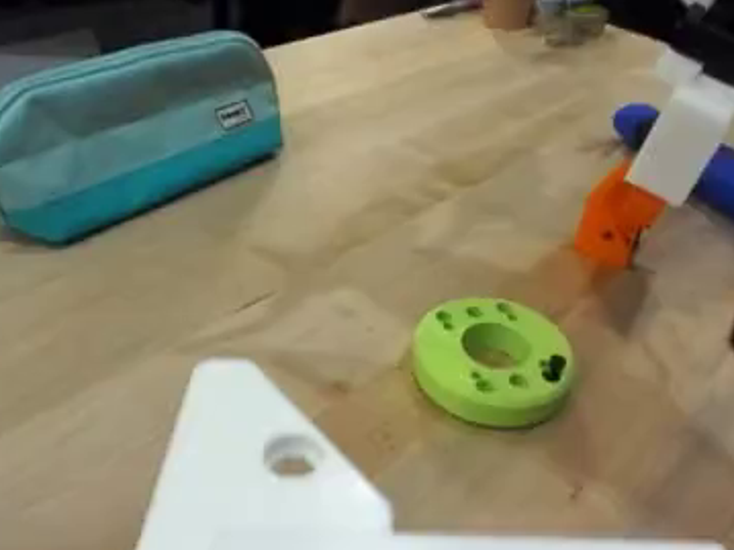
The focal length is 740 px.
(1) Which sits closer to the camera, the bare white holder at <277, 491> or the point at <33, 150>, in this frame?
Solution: The bare white holder at <277, 491>
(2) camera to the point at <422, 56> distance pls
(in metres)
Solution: 0.822 m
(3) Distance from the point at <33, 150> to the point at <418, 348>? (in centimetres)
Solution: 25.5 cm
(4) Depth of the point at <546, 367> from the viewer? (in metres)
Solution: 0.393 m
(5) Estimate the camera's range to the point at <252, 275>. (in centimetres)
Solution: 47.3 cm
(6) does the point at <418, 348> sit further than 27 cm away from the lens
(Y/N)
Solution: Y
